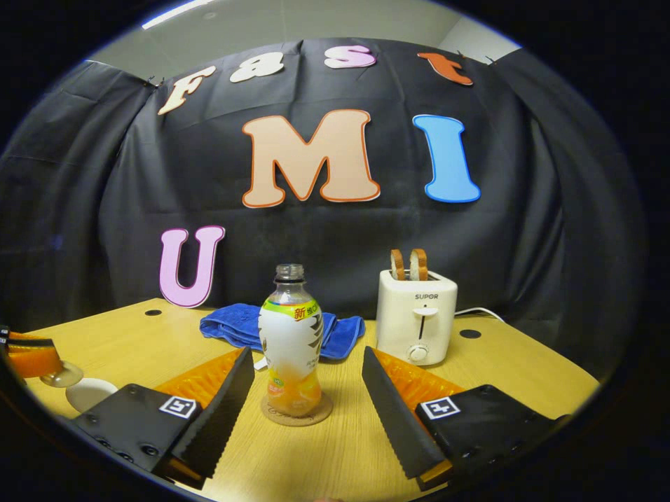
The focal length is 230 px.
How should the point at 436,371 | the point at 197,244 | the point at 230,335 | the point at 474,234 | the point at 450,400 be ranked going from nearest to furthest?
the point at 450,400, the point at 436,371, the point at 230,335, the point at 474,234, the point at 197,244

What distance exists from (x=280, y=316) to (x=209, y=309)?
578 millimetres

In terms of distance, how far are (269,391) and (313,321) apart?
0.415 feet

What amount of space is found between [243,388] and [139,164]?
107.5cm

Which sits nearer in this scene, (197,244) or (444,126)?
(444,126)

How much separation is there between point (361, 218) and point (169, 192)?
687 mm

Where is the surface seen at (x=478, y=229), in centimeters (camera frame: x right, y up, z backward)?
(37.3, 6.5, -49.4)

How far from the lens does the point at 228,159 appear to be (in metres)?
0.582

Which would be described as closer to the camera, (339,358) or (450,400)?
(450,400)

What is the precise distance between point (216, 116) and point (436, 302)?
0.881m

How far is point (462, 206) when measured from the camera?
502mm

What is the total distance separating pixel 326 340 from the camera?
0.424 metres

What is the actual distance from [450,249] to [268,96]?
0.765 m

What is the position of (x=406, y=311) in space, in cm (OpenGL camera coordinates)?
(11.0, -10.3, -31.6)

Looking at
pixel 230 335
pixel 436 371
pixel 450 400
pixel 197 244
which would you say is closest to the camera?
pixel 450 400

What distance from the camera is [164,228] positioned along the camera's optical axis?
64.6 centimetres

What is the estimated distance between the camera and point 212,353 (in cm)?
34.6

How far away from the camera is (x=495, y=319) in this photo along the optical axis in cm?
48.3

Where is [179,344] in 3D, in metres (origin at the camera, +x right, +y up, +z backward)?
(-0.325, -0.227, -0.352)

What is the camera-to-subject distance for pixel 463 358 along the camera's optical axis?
0.328 metres

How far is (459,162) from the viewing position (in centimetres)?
48.8

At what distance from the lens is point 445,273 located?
525 millimetres
